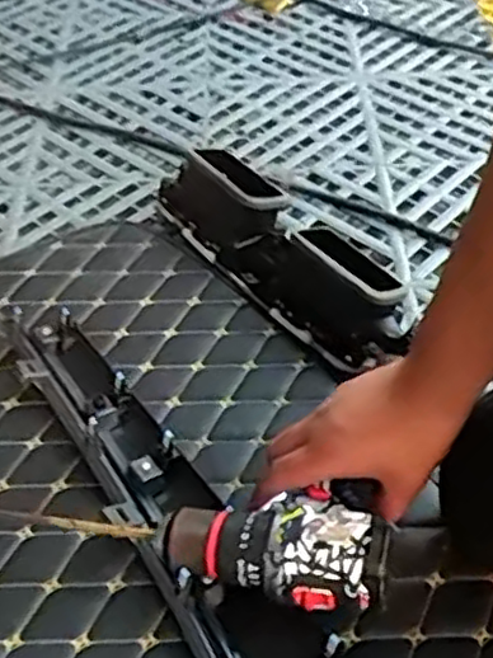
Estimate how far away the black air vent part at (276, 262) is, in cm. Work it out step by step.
Opposite edges: (180, 165), (403, 354)
Physical size ≈ 27.3 cm
Size in the image = √((403 - 180)² + (354 - 165)²) = 292 px
Focal length ≈ 820 px
Depth = focal length · physical size / size in the image = 820 · 27.3 / 292 = 76.7 cm
